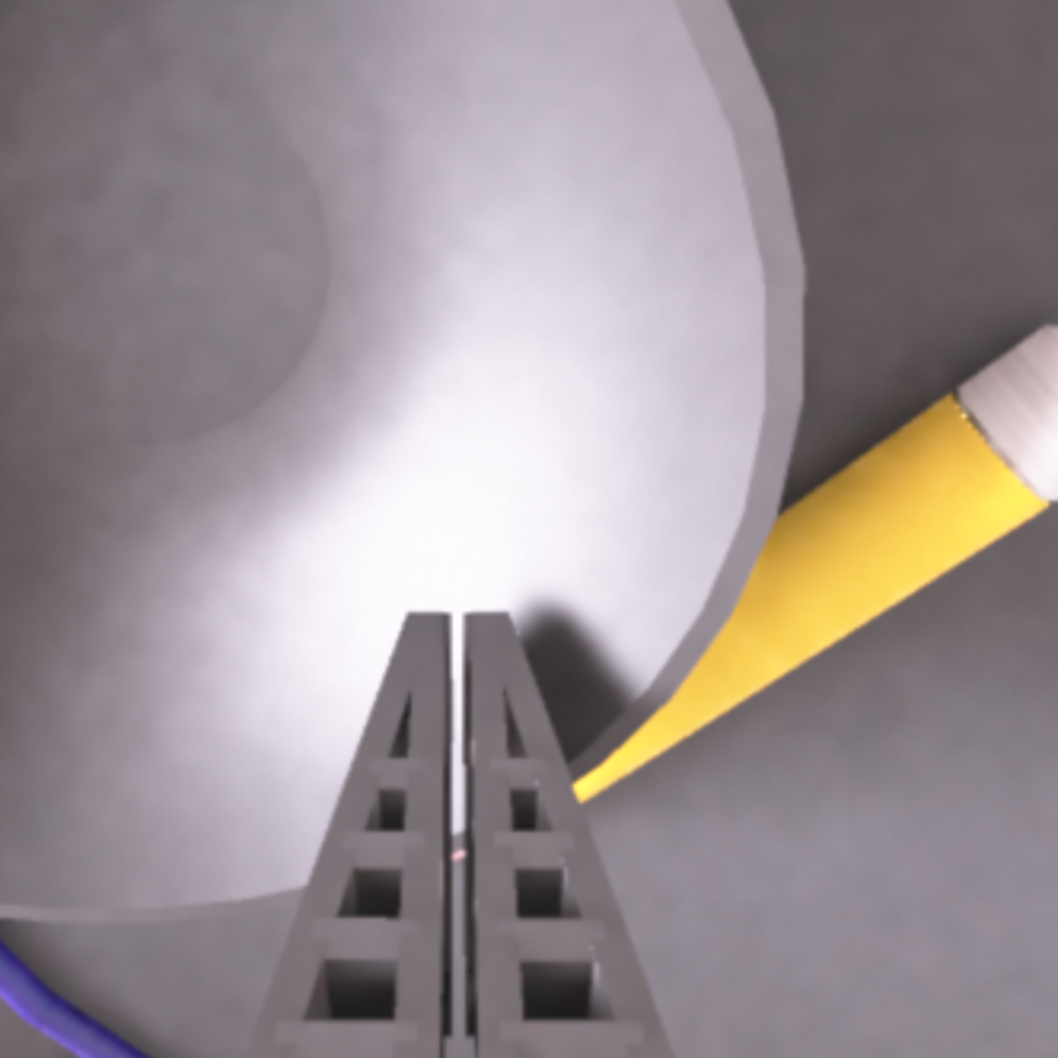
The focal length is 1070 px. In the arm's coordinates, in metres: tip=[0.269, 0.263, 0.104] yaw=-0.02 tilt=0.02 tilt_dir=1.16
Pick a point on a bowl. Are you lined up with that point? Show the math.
Bowl: pixel (109, 205)
Spot straight below the gripper: (456, 554)
Error right in the picture ≈ -0.040 m
Error up in the picture ≈ 0.040 m
Picture right, in the arm's axes = (cos(yaw), sin(yaw)) = (cos(-0.02), sin(-0.02)) = (1.000, -0.020)
Picture up, in the arm's axes = (-sin(yaw), cos(yaw)) = (0.020, 1.000)
Move = error right * picture right + error up * picture up = -0.040 * (1.000, -0.020) + 0.040 * (0.020, 1.000) = (-0.039, 0.041) m
Target = tip + move = (0.269, 0.263) + (-0.039, 0.041) = (0.230, 0.304) m
Length of the move = sqrt((-0.039)^2 + 0.041^2) = 0.057 m
Lined up (within 0.02 m)? 0.057 >= 0.02, so no
